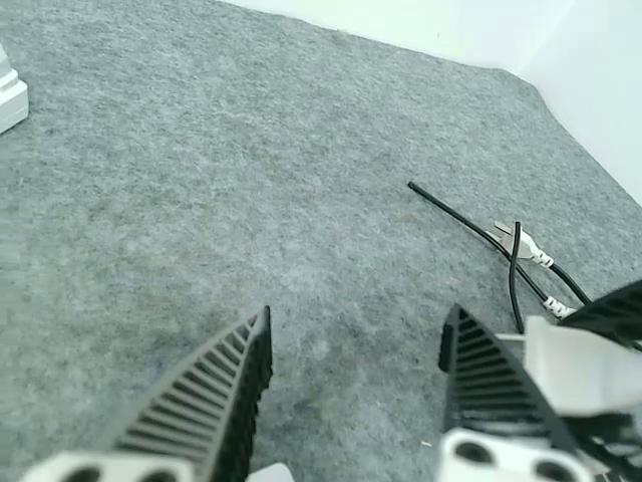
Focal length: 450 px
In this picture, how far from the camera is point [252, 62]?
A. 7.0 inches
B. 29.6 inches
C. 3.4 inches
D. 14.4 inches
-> D.
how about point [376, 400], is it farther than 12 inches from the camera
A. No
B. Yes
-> A.
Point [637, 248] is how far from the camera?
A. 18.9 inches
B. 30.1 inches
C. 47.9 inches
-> A.
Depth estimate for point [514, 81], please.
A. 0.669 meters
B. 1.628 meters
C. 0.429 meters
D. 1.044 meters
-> A.
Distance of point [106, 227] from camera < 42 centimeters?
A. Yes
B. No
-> A.
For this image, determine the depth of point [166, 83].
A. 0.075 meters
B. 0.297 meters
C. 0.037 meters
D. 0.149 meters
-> B.
